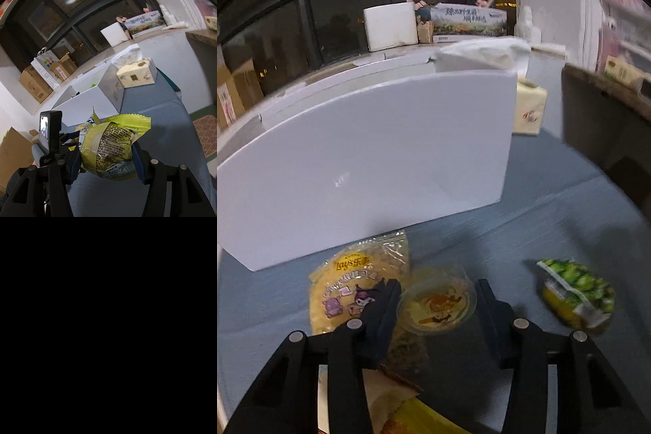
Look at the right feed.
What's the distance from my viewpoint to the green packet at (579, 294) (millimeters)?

92 mm.

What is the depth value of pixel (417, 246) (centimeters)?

17 cm.

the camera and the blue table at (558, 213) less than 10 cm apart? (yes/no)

No.

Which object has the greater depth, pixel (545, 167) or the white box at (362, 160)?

Pixel (545, 167).

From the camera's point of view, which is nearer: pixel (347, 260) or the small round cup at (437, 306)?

The small round cup at (437, 306).

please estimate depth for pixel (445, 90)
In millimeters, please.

99 mm.

